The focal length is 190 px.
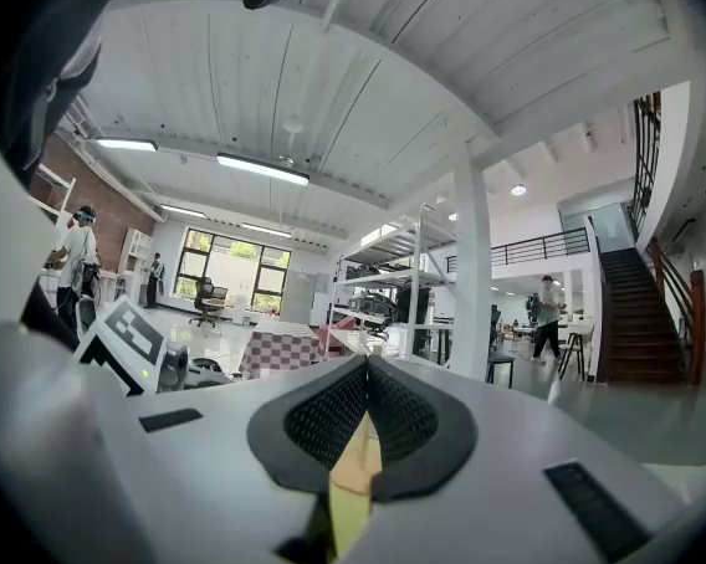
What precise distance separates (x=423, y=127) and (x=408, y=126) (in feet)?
0.492

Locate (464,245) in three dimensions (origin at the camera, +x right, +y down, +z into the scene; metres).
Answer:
(0.949, -0.306, 1.421)

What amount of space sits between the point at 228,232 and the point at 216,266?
106.5 cm

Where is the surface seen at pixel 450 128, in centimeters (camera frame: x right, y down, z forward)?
(92.8, -149.5, 134.0)

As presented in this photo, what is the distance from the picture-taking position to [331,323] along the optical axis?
10.249 ft

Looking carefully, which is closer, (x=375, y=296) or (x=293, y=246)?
(x=375, y=296)

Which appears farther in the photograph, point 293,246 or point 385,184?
point 293,246

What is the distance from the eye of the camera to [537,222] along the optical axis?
14.154 feet

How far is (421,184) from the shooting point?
208.4 centimetres

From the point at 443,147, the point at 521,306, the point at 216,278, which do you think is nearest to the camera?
the point at 443,147

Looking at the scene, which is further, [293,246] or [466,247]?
[293,246]

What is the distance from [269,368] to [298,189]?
2.698m

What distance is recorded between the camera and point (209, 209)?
4106 millimetres

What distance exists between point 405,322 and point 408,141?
72.83 inches

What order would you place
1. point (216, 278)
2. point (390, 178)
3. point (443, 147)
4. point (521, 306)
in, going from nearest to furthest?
point (443, 147) → point (390, 178) → point (216, 278) → point (521, 306)

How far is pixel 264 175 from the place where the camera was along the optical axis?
8.490ft

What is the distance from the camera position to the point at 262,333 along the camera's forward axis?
5.195 ft

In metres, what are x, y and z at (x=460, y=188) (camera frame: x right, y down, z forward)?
(1.020, -0.894, 1.491)

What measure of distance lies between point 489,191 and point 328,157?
5.636 m

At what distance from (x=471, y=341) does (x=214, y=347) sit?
369.5 cm

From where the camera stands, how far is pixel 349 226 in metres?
4.255

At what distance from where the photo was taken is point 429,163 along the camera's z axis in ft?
6.218

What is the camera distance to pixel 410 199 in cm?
233.0
